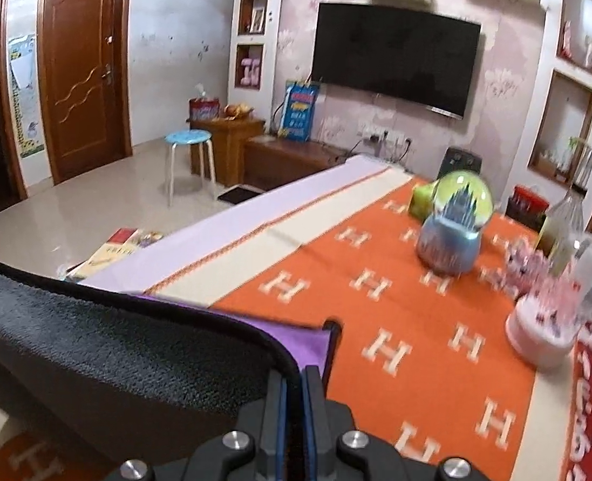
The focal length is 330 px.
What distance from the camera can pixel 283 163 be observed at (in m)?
2.255

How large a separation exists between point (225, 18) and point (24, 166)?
2770 mm

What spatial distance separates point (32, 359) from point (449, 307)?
0.452 metres

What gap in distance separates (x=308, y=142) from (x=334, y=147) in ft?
0.667

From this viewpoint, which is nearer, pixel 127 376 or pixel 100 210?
pixel 127 376

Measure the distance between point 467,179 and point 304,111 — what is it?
6.913 ft

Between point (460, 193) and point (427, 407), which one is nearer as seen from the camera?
point (427, 407)

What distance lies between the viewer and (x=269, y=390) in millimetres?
95

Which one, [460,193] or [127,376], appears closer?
[127,376]

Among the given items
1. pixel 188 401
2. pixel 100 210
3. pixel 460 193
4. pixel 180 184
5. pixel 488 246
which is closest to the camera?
pixel 188 401

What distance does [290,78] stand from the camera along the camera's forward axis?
236.2 cm

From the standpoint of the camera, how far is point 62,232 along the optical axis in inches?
72.79

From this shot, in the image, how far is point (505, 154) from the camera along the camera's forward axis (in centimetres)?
164.5

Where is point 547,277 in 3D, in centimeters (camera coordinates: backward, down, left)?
(-34.0, 3.4, -33.0)

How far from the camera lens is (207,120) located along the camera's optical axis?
234.7 centimetres

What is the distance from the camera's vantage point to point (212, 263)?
439mm

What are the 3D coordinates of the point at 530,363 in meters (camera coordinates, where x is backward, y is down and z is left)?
(-0.326, 0.145, -0.306)

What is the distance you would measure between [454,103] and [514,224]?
1340mm

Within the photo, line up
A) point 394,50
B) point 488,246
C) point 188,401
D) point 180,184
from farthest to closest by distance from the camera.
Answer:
point 180,184
point 394,50
point 488,246
point 188,401

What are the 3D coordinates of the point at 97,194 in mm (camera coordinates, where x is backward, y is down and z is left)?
(-2351, -433, 1610)

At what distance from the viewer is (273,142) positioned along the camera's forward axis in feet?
7.804

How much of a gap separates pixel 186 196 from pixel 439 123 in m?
1.805

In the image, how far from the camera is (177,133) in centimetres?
214.1
